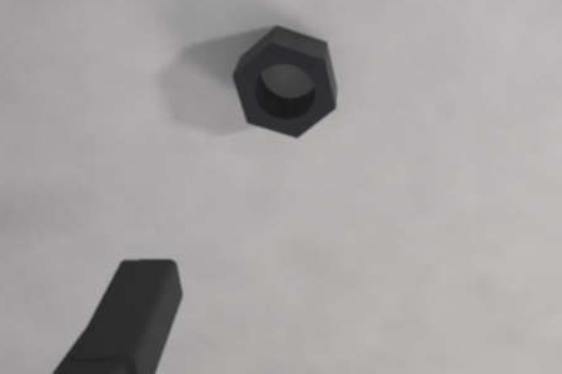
So if I just push forward from here, do I pass within 4.3 centimeters of the nut? Answer: yep
So if I just push forward from here, do I pass within 2.2 centimeters of the spot at pixel (438, 176)? Answer: nope
Quick one: in the hand's frame, is the spot at pixel (485, 355) up or down from the tool line, and how far? Answer: down: 11.3 centimeters
